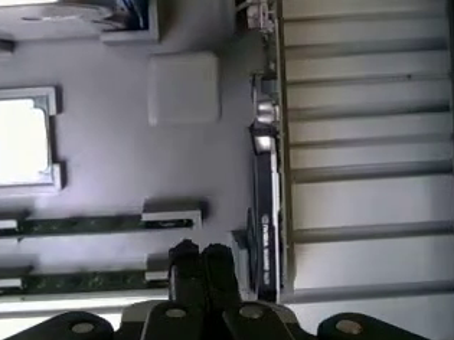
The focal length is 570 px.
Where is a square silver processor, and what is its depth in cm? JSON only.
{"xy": [10, 117], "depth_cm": 34.5}
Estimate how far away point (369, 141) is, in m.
0.36
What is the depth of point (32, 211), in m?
0.36
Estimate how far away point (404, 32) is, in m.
0.36
